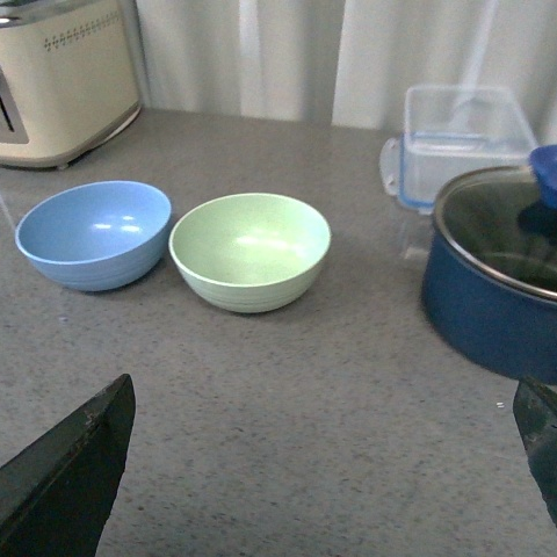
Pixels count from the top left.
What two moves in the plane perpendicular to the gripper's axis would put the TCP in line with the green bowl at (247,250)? 3.7 cm to the left; 12.1 cm down
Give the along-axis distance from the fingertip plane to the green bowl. 31.7 cm
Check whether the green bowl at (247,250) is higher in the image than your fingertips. yes
